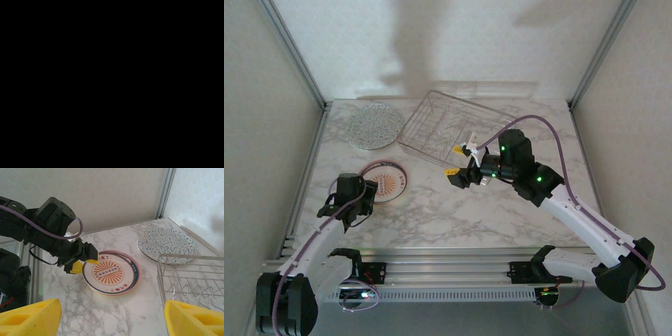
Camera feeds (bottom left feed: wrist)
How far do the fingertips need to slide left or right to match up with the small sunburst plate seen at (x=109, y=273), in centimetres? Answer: 1.3 cm left
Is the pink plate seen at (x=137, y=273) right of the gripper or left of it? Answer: Right
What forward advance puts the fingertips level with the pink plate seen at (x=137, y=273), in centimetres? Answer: About 33.5 cm
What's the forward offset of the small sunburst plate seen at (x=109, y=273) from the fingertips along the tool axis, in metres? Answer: About 0.341 m
